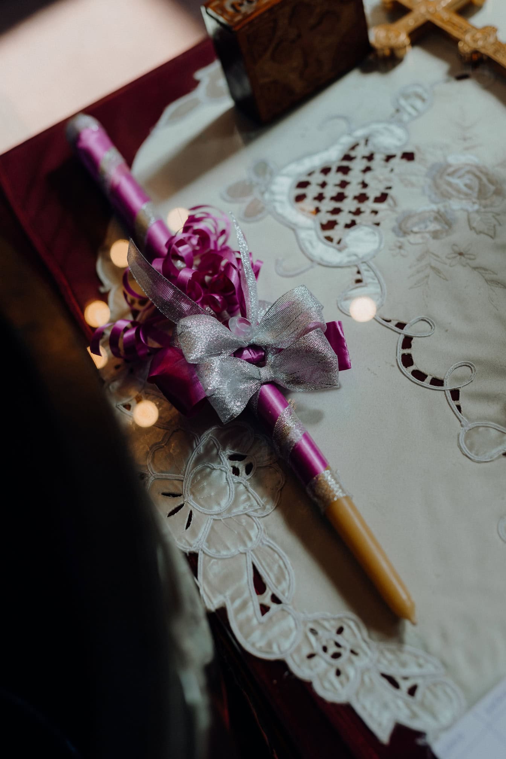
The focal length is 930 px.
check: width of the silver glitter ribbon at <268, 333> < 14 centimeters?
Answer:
Yes.
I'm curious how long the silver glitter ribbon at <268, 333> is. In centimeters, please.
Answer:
Around 11.0 centimeters.
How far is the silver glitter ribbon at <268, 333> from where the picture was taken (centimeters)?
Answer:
Around 43.7 centimeters.
